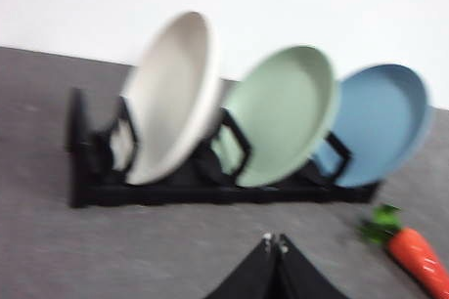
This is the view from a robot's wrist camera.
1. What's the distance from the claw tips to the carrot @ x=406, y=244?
Around 0.435m
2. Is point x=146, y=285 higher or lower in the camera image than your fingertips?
Lower
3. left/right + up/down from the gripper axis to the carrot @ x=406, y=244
0.157m to the right / 0.210m down
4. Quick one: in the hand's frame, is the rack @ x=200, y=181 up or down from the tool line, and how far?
0.144m down
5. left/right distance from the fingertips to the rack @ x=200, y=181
0.093m to the left
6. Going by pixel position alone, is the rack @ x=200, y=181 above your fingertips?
Yes
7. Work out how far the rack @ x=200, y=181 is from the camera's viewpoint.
Around 0.546m
